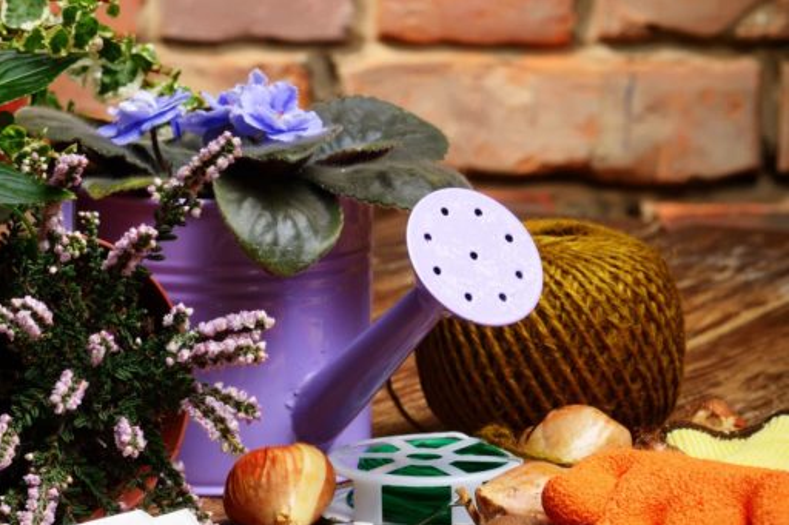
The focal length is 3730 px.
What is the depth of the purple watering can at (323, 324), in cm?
186.6
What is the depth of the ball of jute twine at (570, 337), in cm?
193.0
